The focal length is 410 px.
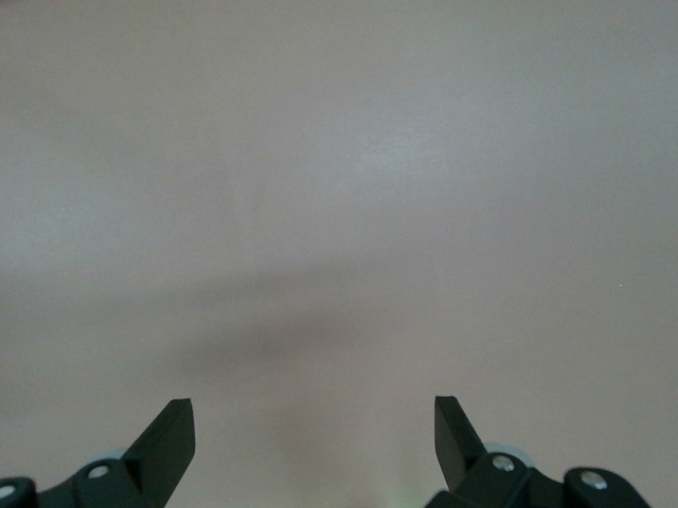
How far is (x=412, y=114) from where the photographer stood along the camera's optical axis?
60.0 centimetres

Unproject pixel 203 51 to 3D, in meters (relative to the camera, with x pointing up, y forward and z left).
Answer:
(0.300, 0.596, 0.202)

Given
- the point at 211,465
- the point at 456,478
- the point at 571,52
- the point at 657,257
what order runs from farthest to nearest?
1. the point at 211,465
2. the point at 657,257
3. the point at 571,52
4. the point at 456,478

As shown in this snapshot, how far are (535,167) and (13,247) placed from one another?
2.685 feet

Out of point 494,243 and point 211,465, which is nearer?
point 494,243

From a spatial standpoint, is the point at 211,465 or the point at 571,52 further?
the point at 211,465

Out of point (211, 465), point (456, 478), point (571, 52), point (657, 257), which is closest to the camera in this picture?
point (456, 478)

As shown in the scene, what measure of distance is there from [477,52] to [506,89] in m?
0.07

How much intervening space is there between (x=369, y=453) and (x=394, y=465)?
47 millimetres

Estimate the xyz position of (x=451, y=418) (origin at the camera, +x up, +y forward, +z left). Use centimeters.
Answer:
(-5.2, 13.1, -3.5)

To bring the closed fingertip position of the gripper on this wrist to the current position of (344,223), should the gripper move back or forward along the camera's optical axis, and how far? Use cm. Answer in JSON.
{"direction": "forward", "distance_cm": 46.2}

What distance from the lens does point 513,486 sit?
96 mm

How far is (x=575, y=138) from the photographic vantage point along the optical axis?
598mm

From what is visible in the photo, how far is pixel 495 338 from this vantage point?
644 mm

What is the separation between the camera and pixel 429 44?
586 mm

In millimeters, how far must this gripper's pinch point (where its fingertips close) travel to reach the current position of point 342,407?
540

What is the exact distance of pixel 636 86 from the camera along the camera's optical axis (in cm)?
58.6

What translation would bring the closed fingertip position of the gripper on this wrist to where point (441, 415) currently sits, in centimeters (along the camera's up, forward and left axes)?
(0.4, -2.2, -4.5)

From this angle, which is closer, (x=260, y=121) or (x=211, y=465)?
(x=260, y=121)

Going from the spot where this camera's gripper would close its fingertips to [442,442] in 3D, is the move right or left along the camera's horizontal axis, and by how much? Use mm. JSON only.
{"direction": "right", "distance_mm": 46}

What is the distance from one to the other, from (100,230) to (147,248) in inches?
3.14

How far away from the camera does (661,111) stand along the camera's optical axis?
589 mm

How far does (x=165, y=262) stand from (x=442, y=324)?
444 millimetres

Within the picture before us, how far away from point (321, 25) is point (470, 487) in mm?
627

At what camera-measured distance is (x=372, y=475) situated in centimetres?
68.6

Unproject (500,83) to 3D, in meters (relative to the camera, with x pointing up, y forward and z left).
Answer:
(0.251, 0.590, -0.230)

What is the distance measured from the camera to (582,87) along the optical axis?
58.8 centimetres
